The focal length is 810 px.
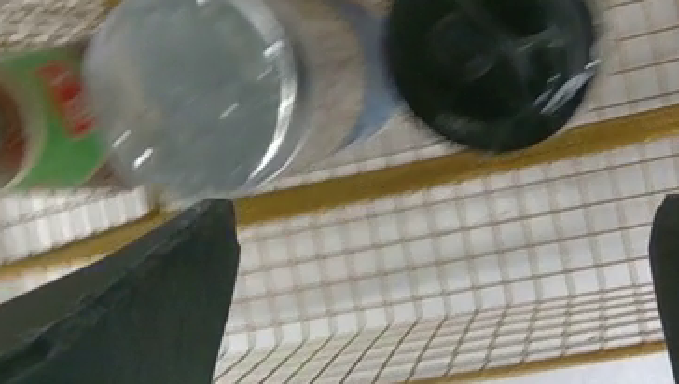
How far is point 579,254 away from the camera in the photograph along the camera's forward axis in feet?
1.198

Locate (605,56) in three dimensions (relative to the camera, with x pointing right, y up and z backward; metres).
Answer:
(0.118, 0.060, -0.342)

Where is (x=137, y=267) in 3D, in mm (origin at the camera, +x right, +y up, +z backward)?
(-26, -9, -110)

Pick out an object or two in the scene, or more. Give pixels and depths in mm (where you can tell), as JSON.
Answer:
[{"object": "gold rack", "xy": [482, 166]}, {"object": "black-capped jar", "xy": [491, 43], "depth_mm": 214}]

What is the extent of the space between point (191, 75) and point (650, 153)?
22.6cm

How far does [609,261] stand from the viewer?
361 mm

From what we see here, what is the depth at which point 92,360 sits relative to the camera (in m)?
0.095

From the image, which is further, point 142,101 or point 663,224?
point 142,101

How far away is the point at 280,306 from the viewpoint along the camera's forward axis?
416mm

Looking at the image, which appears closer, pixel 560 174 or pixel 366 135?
pixel 366 135

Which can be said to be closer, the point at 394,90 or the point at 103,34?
the point at 103,34

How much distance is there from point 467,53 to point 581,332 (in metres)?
0.165

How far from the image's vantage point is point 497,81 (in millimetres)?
215

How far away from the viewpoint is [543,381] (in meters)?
0.381

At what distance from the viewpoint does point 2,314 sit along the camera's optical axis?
0.099 meters

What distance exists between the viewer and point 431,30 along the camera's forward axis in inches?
8.66

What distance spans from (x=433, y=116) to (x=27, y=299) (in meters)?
0.142

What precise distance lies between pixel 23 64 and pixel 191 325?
0.398ft
